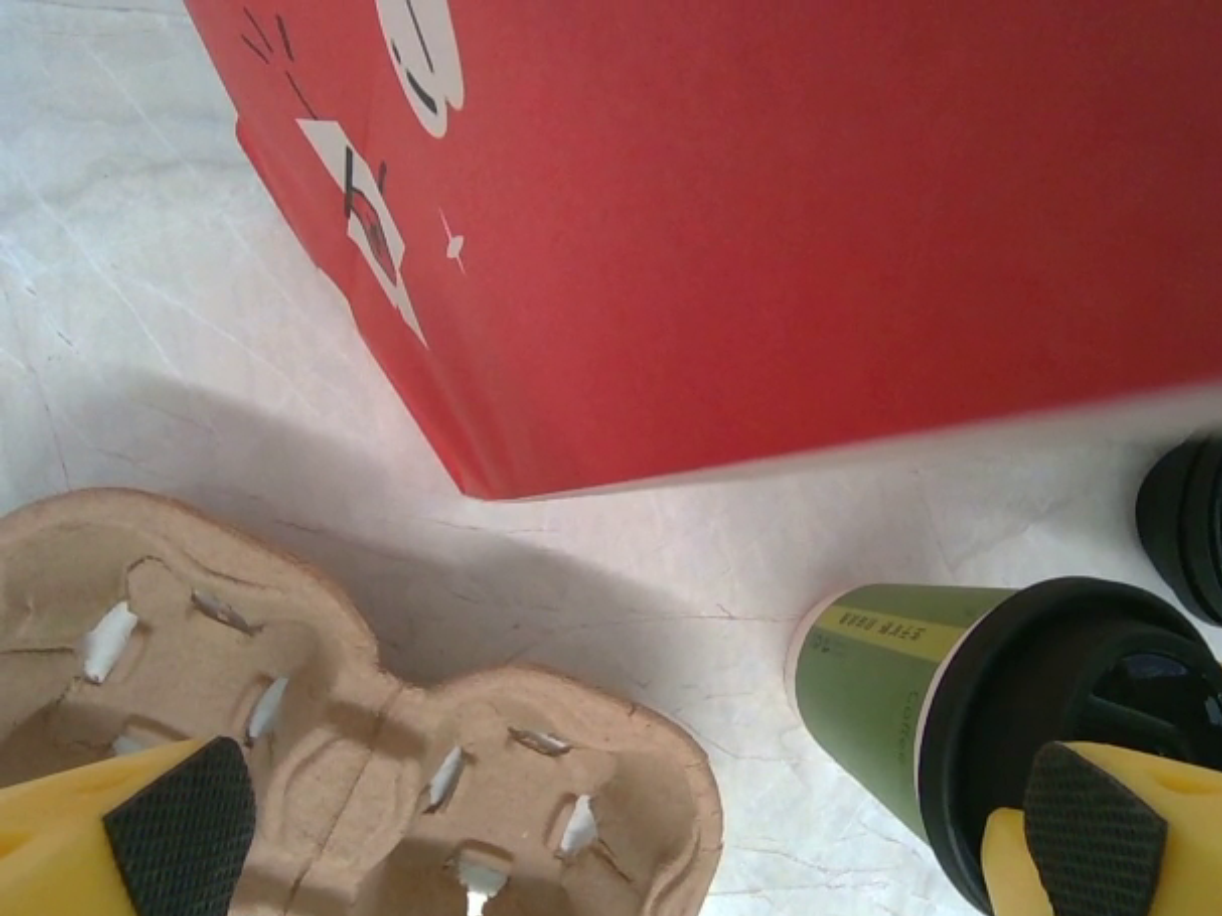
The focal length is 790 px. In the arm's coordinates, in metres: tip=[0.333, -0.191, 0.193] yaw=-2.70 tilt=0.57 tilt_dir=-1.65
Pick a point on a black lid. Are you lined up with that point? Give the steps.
Black lid: pixel (1080, 659)
Going straight down, the gripper lands at: (474, 609)
Offset right in the image: about 0.118 m
Offset up in the image: about -0.003 m
Image right, in the arm's axes = (cos(yaw), sin(yaw)) = (cos(-2.70), sin(-2.70)) = (-0.904, -0.427)
Image up, in the arm's axes = (-sin(yaw), cos(yaw)) = (0.427, -0.904)
Move = offset right * image right + offset up * image up = 0.118 * (-0.904, -0.427) + (-0.003) * (0.427, -0.904) = (-0.108, -0.048) m
Target = tip + move = (0.333, -0.191) + (-0.108, -0.048) = (0.225, -0.239) m
Distance to move = sqrt((-0.108)^2 + (-0.048)^2) = 0.118 m
Lined up (within 0.02 m)? 0.118 >= 0.02, so no
